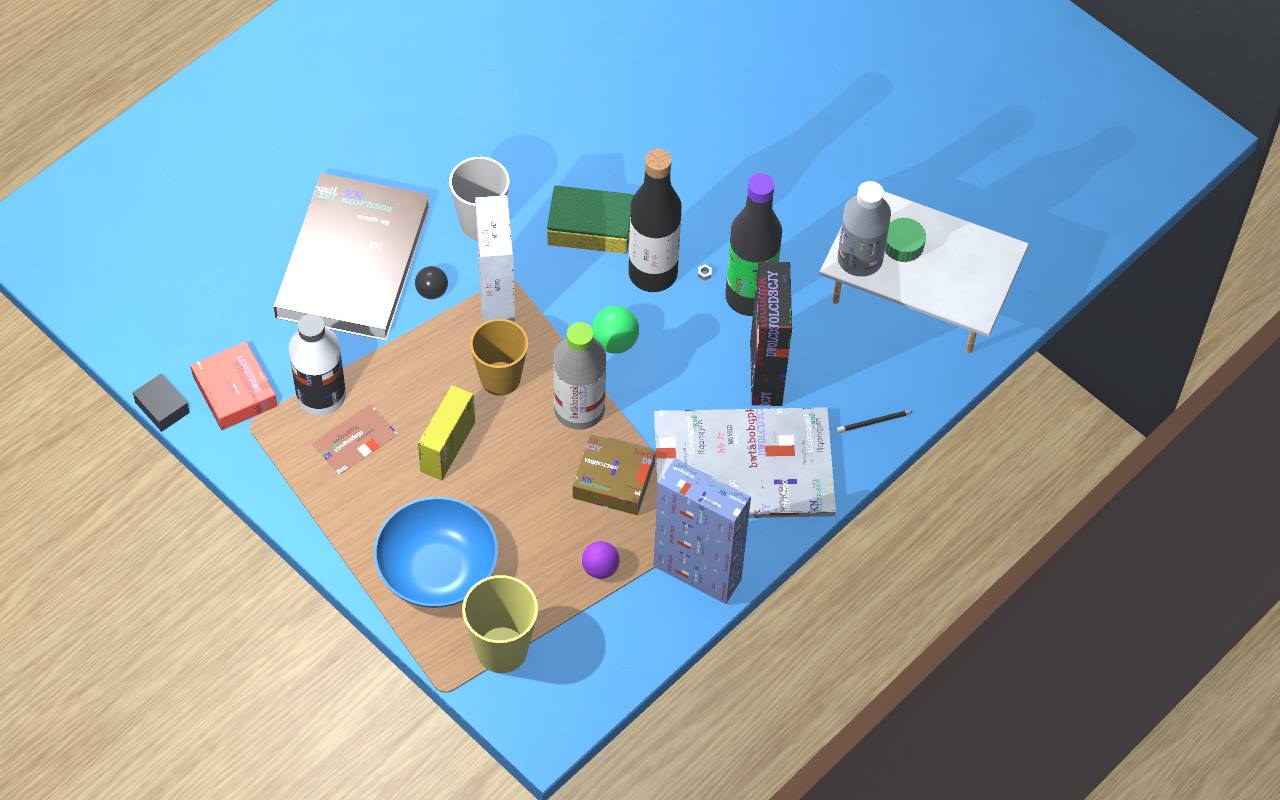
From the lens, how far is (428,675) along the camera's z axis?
3090 millimetres

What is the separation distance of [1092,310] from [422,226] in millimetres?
1125

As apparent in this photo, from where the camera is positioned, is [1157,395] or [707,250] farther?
[1157,395]

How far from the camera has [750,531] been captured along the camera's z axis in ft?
10.485

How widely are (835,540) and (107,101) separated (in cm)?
137.5

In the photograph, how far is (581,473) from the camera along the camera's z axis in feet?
10.476

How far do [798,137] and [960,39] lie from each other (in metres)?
0.266

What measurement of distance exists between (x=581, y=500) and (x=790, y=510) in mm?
241

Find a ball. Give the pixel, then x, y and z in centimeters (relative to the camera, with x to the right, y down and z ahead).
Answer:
[431, 282], at (-24.9, -14.0, 331.9)

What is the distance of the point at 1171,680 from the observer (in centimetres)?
375.3

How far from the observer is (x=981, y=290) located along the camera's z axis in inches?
129.53

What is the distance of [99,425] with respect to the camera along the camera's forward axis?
412.4 cm

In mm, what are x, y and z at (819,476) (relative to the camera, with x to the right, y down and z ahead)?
(208, 89, 3219)

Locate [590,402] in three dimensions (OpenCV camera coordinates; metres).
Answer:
(-0.057, 0.003, 3.210)

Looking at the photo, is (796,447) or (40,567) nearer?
(796,447)

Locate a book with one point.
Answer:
[353,256]

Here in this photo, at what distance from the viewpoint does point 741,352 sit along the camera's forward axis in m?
3.321

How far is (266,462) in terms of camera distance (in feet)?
10.593

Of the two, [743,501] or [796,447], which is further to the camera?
[796,447]
